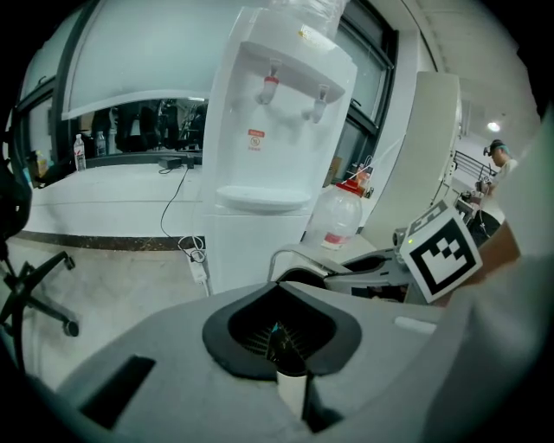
From the camera's viewpoint, is the point at [291, 218] closer in than the point at [389, 240]? (yes/no) yes
How far back from the lens is the point at [221, 275]? Reply in plain English. The point at [221, 275] sits about 39.0 centimeters away.
How long would a straight line from the point at [251, 142] to the point at [221, 275] be? Reply in plain English. Close to 39.6 centimeters.
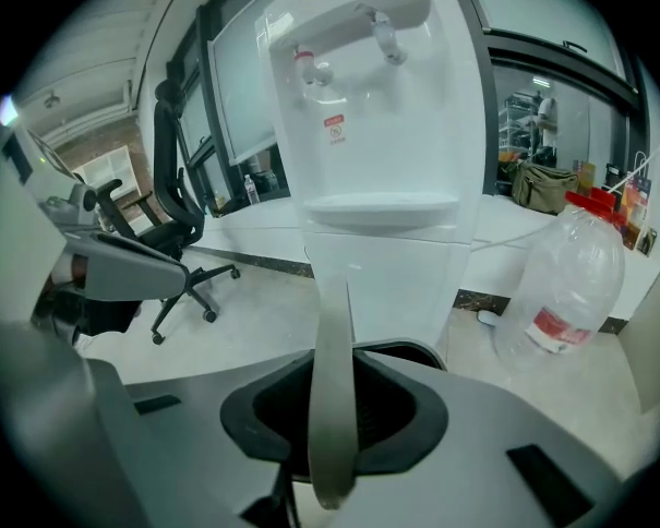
From the camera's viewpoint, is the point at [223, 246] closer in than the handle at [333, 383]? (yes/no) no
How far back from the lens is the point at [270, 363]? Reply in plain English. The point at [270, 363] sits about 8.1 centimeters away.
How long would a straight line from the handle at [333, 383] to the point at [201, 264] be? Reply in plain English. Close to 191.8 centimeters.
